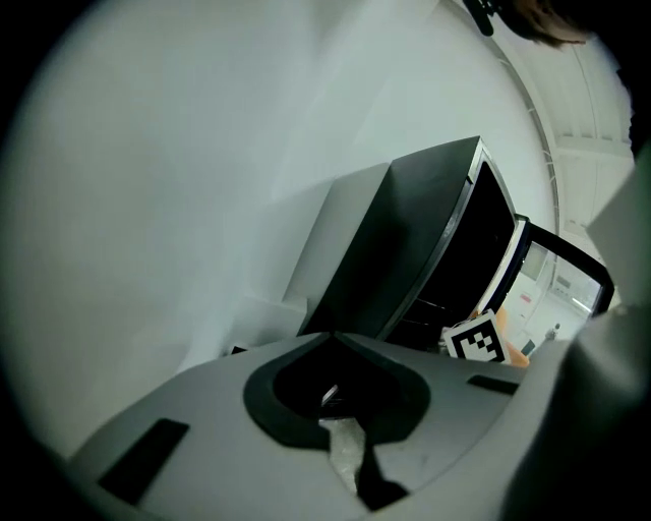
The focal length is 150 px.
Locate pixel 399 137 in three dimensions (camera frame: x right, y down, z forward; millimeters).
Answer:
(273, -470, 476)

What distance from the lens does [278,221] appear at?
0.458m

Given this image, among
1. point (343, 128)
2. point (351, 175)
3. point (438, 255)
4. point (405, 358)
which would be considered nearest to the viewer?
point (405, 358)

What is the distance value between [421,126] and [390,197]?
40.8 cm

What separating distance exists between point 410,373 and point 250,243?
1.622 ft

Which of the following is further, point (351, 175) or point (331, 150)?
point (351, 175)

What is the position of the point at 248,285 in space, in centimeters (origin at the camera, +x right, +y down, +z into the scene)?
(-28.9, 9.7, 51.3)

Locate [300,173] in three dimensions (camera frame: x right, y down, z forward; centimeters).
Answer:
(-8.4, -25.3, 41.8)

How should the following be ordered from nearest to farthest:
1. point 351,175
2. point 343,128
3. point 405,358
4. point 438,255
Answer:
point 405,358
point 438,255
point 343,128
point 351,175

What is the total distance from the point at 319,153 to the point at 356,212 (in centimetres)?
24.9

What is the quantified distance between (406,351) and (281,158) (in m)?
0.490

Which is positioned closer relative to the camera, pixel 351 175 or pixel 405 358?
pixel 405 358

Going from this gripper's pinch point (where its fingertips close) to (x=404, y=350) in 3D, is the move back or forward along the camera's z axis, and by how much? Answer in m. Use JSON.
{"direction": "back", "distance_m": 0.035}

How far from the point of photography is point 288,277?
1.754 ft

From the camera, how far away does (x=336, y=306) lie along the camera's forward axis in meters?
0.529

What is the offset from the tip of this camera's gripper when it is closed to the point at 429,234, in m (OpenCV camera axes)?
(0.190, -0.101, 0.159)

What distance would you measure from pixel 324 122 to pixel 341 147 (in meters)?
0.091

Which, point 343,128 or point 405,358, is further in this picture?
point 343,128

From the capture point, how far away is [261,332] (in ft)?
1.900

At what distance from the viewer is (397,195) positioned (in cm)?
41.5

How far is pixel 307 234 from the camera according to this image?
1.613 ft

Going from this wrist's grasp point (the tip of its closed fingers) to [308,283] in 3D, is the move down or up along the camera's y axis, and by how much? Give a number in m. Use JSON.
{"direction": "down", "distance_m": 0.052}

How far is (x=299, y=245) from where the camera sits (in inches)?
19.70

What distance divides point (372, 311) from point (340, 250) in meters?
0.314

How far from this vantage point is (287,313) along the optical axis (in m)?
0.565

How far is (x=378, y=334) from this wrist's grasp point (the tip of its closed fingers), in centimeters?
24.5

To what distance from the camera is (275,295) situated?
1.800 feet
